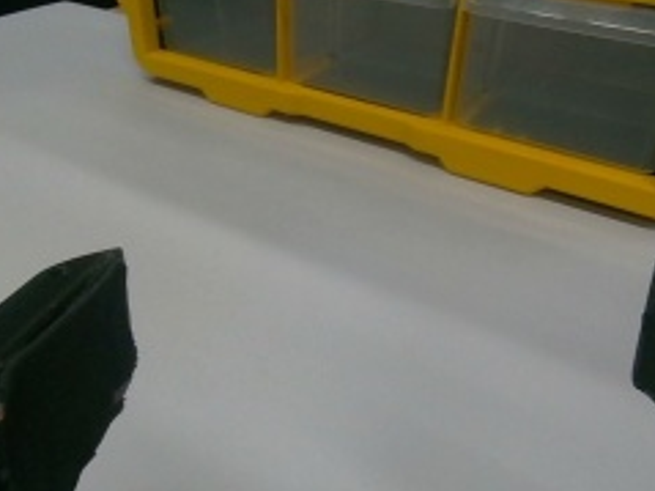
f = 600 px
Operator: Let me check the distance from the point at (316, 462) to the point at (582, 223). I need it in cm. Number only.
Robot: 20.3
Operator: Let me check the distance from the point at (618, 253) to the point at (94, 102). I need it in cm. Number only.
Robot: 36.5
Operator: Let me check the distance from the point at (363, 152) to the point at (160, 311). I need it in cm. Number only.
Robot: 18.2
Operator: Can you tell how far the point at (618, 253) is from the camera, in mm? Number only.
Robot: 300
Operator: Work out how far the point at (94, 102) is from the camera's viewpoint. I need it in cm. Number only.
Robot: 43.9
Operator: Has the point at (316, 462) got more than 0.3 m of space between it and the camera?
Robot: No.
